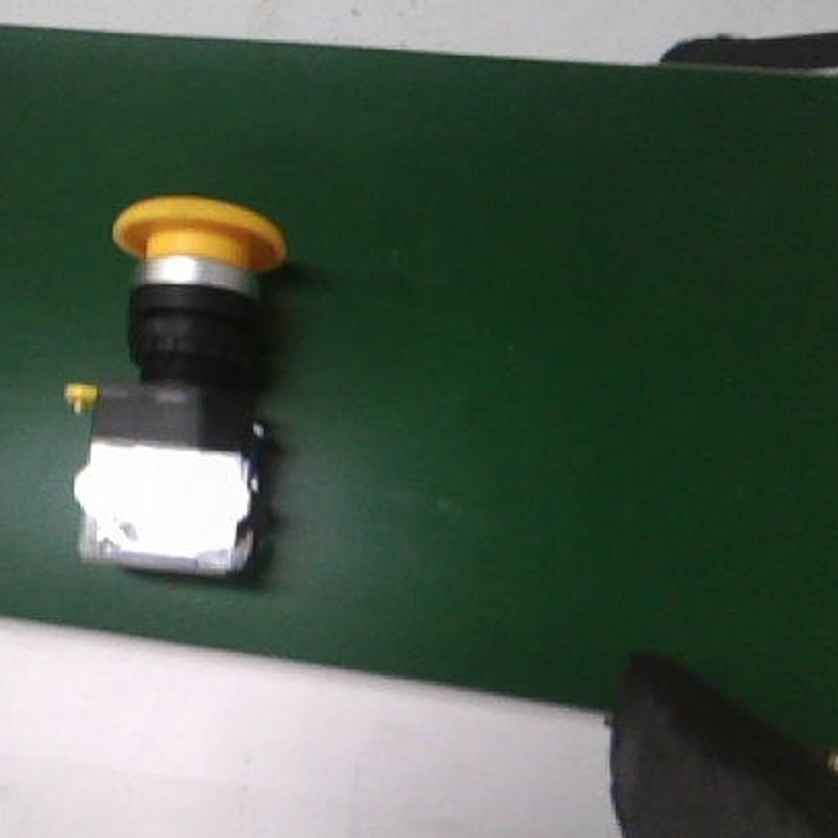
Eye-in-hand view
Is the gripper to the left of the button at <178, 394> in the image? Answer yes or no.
No.
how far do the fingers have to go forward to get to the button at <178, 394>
105 millimetres.
